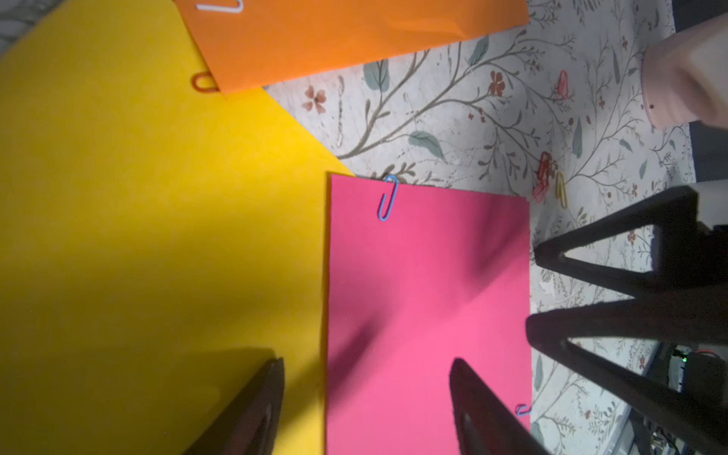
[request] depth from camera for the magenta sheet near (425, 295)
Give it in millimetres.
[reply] 132
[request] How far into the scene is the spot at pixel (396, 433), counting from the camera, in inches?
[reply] 4.8
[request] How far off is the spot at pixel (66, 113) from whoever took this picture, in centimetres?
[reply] 7.1
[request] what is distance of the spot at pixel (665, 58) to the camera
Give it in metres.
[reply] 0.268
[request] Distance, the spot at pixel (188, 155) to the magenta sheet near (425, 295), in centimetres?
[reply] 11.6
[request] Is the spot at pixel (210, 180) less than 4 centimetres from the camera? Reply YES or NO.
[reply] NO
